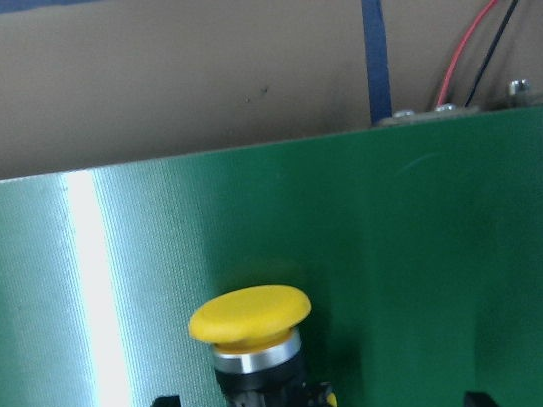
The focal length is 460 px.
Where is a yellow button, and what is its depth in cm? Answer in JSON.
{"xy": [248, 320], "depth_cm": 14.2}
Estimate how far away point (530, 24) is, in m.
0.22
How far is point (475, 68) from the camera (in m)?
0.22
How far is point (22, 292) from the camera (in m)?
0.17
